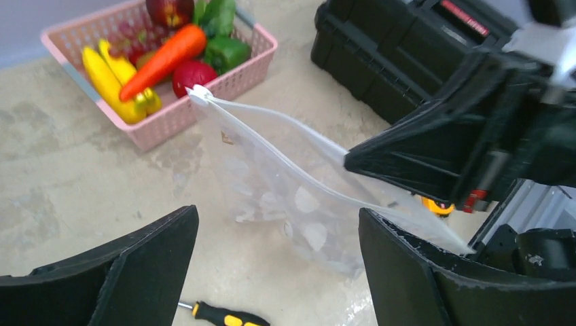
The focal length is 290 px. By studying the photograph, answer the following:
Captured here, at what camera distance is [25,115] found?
0.442m

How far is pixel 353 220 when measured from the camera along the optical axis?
27.3 centimetres

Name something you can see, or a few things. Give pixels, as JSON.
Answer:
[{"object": "bag", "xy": [299, 204]}]

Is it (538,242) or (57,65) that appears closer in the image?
(538,242)

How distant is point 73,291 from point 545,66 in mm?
230

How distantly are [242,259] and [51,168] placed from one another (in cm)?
30.5

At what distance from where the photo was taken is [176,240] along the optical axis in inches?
4.69

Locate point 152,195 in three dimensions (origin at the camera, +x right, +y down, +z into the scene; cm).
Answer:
(-20.7, 4.6, 43.4)

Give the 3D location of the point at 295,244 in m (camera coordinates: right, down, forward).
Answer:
(0.006, 0.123, 0.449)

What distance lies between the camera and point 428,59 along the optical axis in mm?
459

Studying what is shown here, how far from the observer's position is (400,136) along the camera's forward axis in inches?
8.19

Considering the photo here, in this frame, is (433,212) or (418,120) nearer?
(418,120)

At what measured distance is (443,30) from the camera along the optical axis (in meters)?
0.431

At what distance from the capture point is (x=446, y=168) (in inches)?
8.17

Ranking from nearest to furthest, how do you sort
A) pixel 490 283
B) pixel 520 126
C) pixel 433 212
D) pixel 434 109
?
1. pixel 490 283
2. pixel 520 126
3. pixel 434 109
4. pixel 433 212

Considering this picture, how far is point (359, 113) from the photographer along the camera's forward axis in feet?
1.969

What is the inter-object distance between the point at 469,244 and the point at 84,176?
0.644m

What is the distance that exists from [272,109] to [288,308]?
34.0cm
